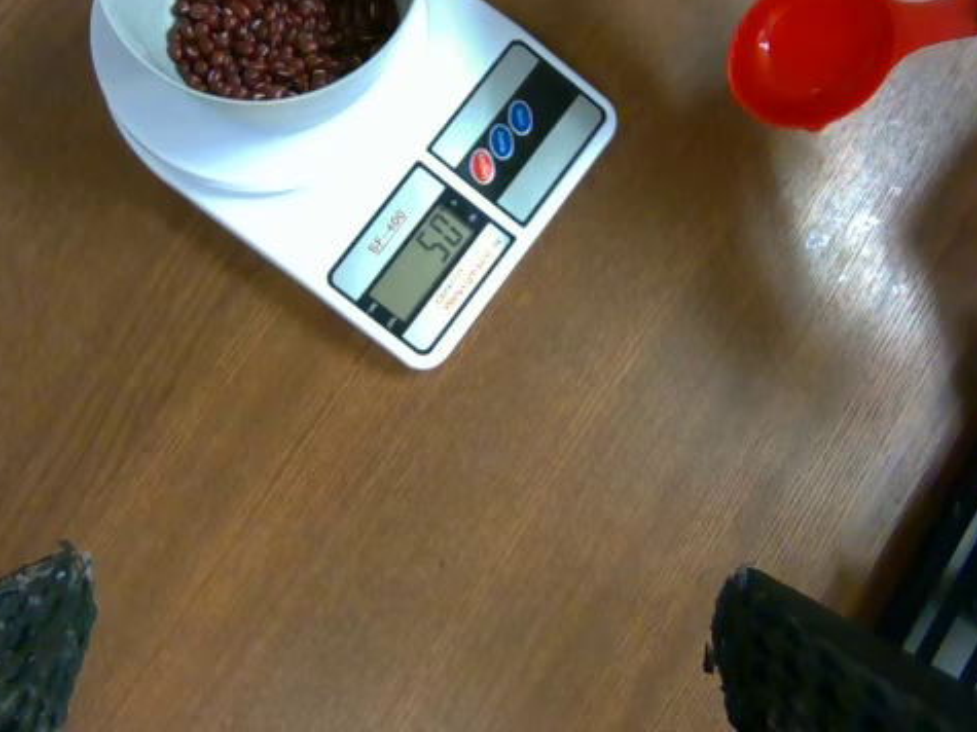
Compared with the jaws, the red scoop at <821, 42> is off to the right.
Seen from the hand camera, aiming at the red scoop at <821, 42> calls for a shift up.
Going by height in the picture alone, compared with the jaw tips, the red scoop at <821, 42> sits higher.
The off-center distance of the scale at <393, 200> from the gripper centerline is 1.0cm left.
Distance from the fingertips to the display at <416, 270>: 21.1cm.
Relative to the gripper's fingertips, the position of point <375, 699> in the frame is lower.
